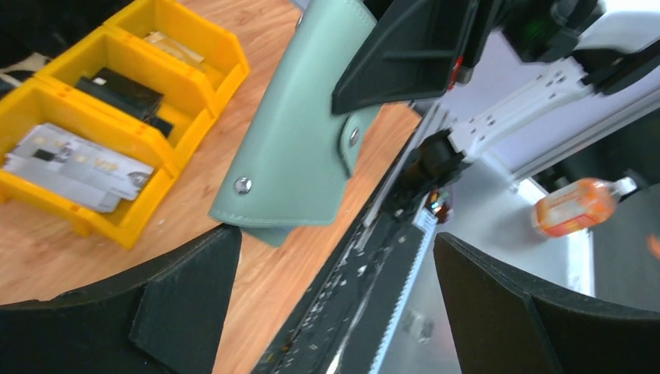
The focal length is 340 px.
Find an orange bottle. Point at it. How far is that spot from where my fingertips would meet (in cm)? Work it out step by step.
Where the fingertips would meet: pixel (334, 232), depth ≈ 14.9 cm
Orange bottle: pixel (578, 206), depth ≈ 74.1 cm
Ahead = object depth - fingertip depth = 74.1 - 14.9 = 59.2 cm
Right of the fingertips ≈ 54.2 cm
Down from the fingertips ≈ 1.8 cm
Distance = √(ahead² + right² + down²) = √(59.2² + 54.2² + 1.8²) = 80.3 cm
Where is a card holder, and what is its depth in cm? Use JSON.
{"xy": [289, 173], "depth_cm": 14.7}
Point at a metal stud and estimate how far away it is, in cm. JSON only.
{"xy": [243, 183], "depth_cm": 13.1}
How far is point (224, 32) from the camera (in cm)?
53.7
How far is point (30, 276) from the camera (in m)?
0.352
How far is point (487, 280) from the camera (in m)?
0.093
